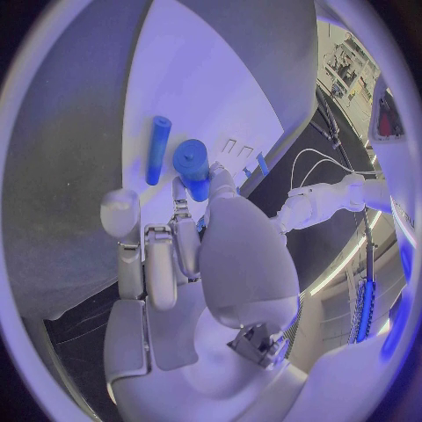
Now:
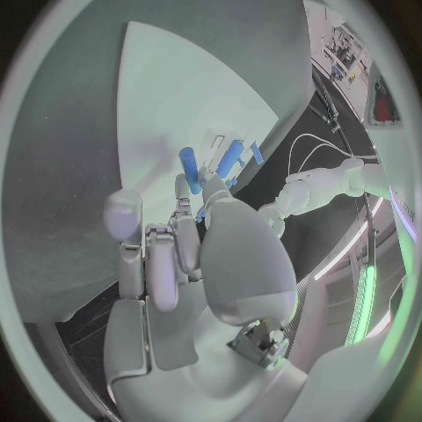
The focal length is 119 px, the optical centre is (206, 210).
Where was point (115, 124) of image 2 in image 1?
[122, 104]
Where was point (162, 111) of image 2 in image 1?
[175, 99]
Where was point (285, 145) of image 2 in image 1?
[288, 159]
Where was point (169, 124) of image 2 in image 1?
[181, 116]
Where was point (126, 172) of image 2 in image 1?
[128, 164]
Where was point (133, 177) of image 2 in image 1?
[135, 171]
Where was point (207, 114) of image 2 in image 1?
[221, 114]
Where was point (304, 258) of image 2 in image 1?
[303, 273]
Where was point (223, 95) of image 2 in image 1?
[238, 96]
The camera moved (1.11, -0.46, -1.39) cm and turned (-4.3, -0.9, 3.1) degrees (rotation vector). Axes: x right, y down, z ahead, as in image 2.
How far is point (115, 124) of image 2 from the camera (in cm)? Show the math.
Same point in image 1: (122, 104)
Lens distortion: too large to triangulate
Depth ≈ 6.5 cm
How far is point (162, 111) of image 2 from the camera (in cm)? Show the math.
Same point in image 1: (175, 99)
Lens distortion: too large to triangulate
Depth ≈ 8.2 cm
